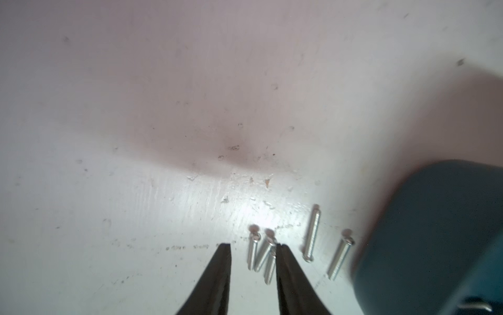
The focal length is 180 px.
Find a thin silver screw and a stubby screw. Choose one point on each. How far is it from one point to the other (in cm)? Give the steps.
Thin silver screw: at (346, 243), depth ≈ 15.0 cm
Stubby screw: at (268, 279), depth ≈ 15.8 cm
Difference across the image ≈ 7.5 cm
Depth difference = 15.8 - 15.0 = 0.8 cm
Distance = sqrt(difference across the image^2 + depth difference^2) = sqrt(7.5^2 + 0.8^2) = 7.5 cm
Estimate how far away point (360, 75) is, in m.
0.122
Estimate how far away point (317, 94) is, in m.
0.122
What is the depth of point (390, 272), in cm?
12.4
